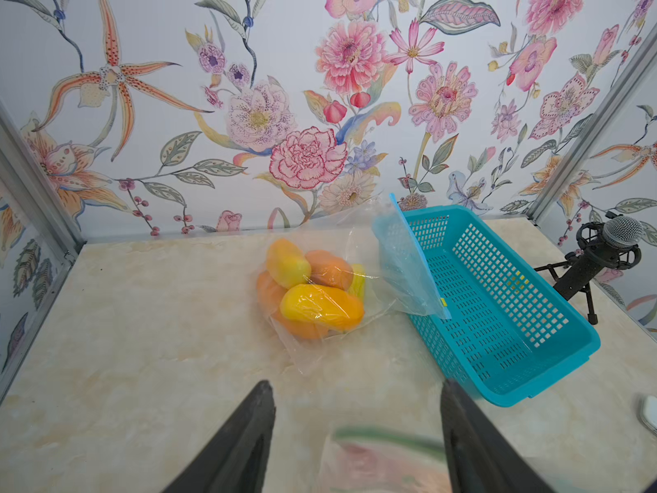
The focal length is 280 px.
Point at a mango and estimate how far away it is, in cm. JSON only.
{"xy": [286, 262], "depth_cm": 39.7}
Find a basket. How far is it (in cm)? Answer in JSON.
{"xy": [514, 339], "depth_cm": 52.0}
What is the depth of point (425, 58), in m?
0.51
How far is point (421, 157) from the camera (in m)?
0.65
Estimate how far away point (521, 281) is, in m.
0.52
